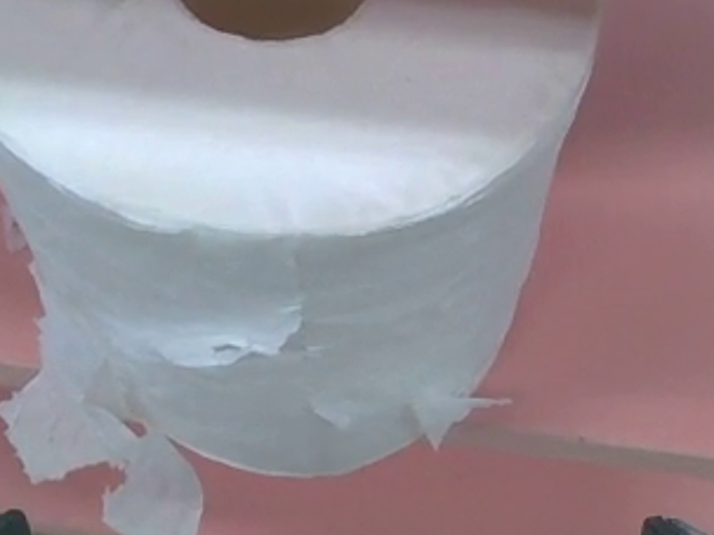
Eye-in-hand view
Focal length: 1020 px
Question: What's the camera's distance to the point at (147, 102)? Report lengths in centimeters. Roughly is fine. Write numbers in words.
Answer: sixteen centimetres

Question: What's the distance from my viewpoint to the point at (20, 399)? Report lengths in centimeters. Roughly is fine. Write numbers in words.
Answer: twenty-three centimetres

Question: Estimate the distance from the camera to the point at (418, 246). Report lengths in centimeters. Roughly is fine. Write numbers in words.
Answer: sixteen centimetres

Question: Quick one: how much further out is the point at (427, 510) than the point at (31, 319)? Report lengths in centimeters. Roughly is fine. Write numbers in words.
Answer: fifteen centimetres

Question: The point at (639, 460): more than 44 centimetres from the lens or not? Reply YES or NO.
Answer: NO

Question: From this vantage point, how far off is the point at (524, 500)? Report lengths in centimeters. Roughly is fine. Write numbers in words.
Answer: forty centimetres

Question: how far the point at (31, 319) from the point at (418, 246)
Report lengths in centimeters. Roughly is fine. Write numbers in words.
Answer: thirteen centimetres

